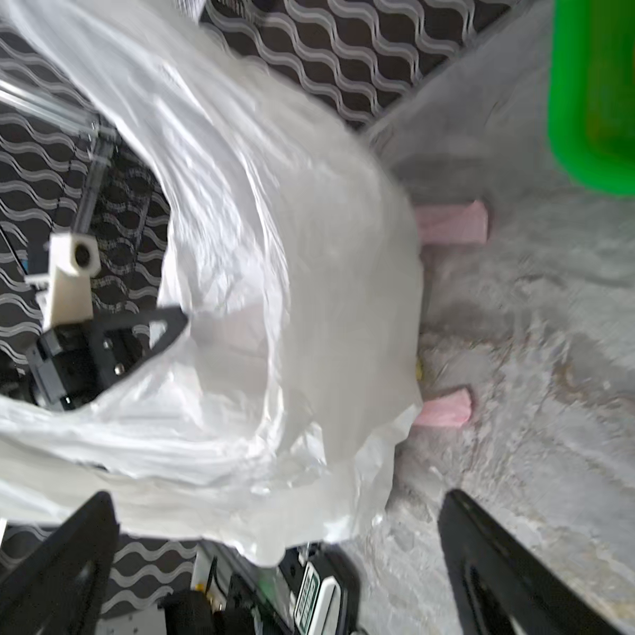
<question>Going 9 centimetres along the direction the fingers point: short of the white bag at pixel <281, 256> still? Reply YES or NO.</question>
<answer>YES</answer>
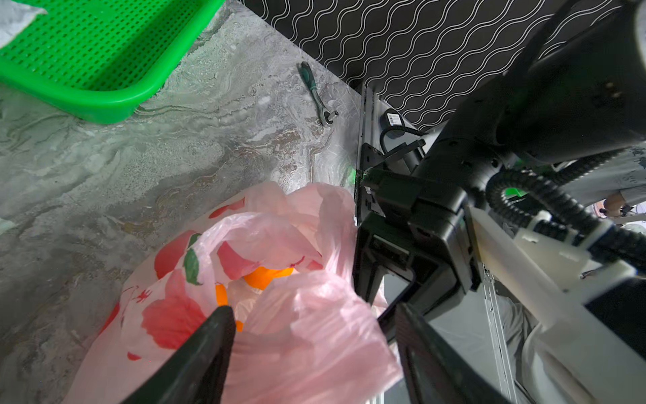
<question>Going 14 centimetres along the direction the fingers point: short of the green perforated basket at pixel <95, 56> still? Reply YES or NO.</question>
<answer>YES</answer>
